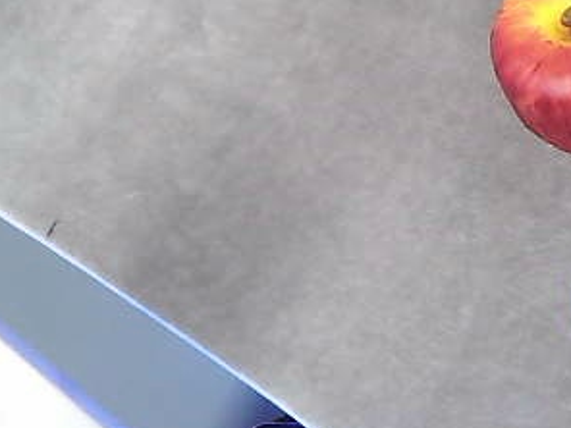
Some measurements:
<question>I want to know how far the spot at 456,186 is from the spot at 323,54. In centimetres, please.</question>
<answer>around 9.5 cm</answer>
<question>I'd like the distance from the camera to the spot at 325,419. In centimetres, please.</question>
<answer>around 36.4 cm</answer>
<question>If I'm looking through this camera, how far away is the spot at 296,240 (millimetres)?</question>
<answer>around 392 mm</answer>
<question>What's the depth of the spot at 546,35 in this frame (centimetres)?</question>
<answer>around 30.0 cm</answer>
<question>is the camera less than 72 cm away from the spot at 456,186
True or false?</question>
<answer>true</answer>
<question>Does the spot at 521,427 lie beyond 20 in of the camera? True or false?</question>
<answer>false</answer>
